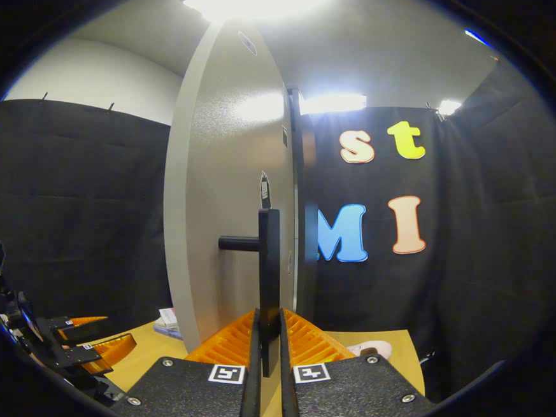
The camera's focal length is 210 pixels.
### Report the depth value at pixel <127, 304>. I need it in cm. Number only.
52.1

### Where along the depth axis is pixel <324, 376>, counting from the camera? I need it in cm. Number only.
5.3

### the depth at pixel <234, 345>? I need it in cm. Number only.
8.7

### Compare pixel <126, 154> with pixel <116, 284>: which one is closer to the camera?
pixel <116, 284>

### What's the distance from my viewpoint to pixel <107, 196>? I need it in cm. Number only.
52.6

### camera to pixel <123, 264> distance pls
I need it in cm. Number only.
55.3

